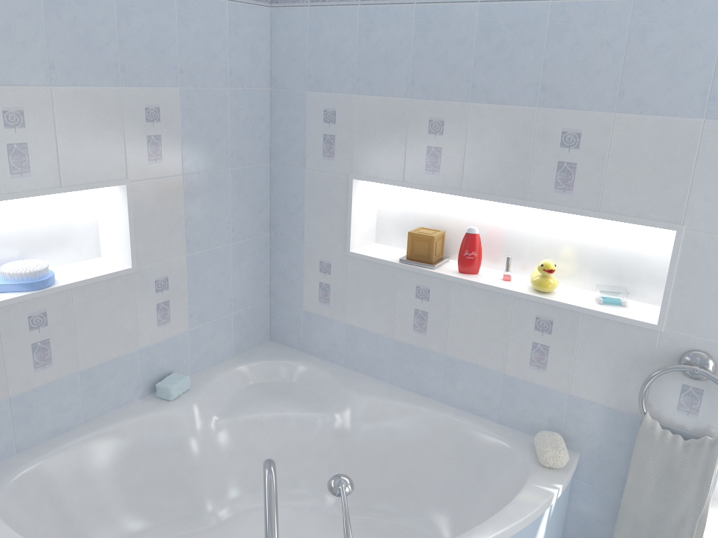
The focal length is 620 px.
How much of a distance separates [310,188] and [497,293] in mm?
954

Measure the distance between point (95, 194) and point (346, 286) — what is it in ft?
3.57

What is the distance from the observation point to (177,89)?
2362 millimetres

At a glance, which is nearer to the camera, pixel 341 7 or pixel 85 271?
pixel 85 271

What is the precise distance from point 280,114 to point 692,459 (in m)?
2.07

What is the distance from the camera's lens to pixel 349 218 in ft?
8.73

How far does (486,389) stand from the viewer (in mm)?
2465

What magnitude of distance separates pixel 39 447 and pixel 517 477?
1.70 meters

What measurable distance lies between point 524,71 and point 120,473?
2.05 m

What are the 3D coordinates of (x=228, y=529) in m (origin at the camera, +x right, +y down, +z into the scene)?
(-0.51, 1.02, 2.43)

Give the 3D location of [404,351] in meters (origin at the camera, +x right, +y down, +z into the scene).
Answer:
(0.20, 0.35, 2.66)

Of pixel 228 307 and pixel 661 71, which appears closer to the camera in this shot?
pixel 661 71

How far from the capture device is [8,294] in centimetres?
203

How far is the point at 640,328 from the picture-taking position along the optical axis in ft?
6.79

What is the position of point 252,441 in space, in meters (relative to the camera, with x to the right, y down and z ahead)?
(-0.44, 0.72, 2.60)

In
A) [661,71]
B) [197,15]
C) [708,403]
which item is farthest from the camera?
[197,15]

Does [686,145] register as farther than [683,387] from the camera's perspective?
No

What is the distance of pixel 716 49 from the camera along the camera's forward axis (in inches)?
69.9

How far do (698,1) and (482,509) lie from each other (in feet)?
6.03

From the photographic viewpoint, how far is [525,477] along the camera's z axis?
7.20 feet

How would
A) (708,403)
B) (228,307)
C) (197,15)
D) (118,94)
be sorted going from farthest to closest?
(228,307) → (197,15) → (118,94) → (708,403)

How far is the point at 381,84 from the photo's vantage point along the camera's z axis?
2432 millimetres

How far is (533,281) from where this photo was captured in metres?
2.29
